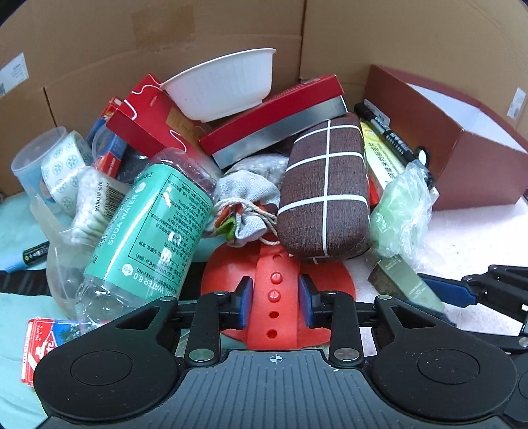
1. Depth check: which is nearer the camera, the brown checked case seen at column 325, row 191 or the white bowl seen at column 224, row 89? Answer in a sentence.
I'd say the brown checked case.
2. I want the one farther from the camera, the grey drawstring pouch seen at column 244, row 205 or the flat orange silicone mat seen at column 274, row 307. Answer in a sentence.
It would be the grey drawstring pouch.
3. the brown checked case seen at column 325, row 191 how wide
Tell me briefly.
6.1cm
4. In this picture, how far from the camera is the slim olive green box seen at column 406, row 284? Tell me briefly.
15.5cm or so.
